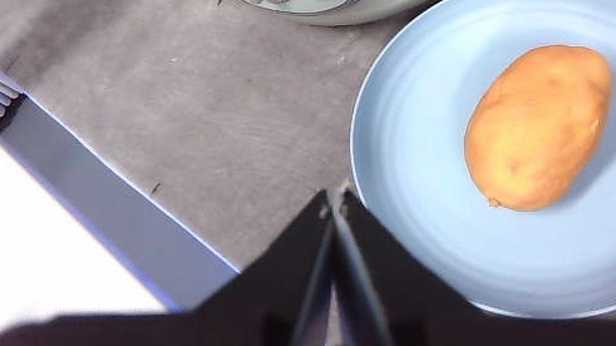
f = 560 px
Operator: Length of the potato near (540, 124) (longest side)? I need it in centimeters. Digits only.
Robot: 9.4
Operator: The potato near (540, 124): how wide? I need it in centimeters. Digits only.
Robot: 6.0
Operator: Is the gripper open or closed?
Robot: Closed, fingertips together
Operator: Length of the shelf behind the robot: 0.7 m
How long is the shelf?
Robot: The shelf is 0.7 m long.
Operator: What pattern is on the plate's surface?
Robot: Faint concentric rings
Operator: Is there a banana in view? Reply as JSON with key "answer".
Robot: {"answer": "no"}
